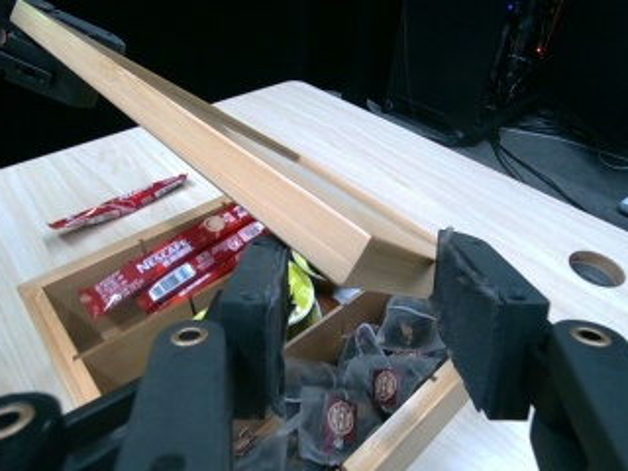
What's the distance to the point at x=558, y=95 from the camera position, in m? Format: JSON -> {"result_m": 1.996}
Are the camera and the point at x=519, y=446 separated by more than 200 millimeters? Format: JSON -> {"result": true}
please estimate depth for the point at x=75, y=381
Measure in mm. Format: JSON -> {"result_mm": 228}
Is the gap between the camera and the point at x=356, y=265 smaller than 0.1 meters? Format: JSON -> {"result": true}
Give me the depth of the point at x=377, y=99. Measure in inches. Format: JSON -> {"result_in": 74.4}
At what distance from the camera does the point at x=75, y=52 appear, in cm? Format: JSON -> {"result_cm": 18.0}
